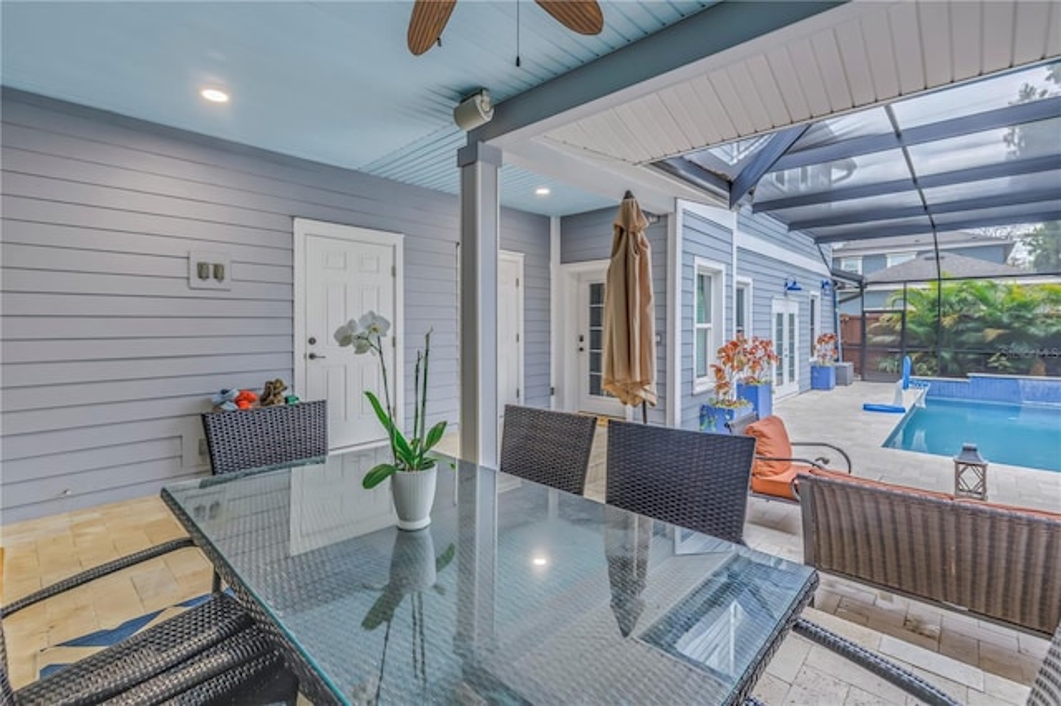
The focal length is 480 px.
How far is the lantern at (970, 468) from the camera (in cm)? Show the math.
Edges: (970, 443), (970, 499)
Real span ≈ 37.9 cm
Apparent span = 499 - 443 = 56 px
Distance = focal length · real span / apparent span = 480 · 37.9 / 56 = 324.9 cm
